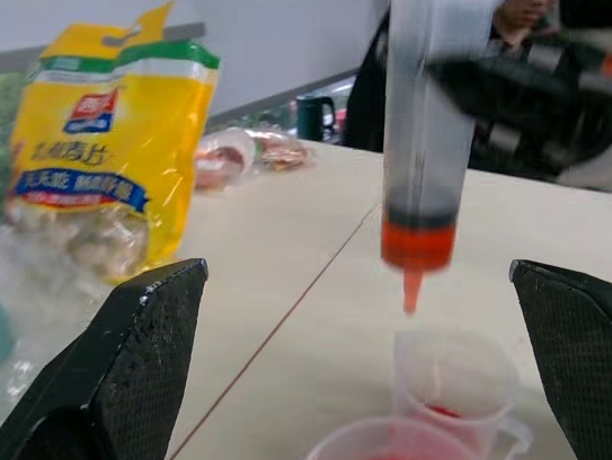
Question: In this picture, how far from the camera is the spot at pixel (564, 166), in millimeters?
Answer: 215 mm

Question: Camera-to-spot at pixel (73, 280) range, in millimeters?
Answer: 399 mm

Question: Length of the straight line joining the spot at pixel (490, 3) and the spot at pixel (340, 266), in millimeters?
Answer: 356 mm

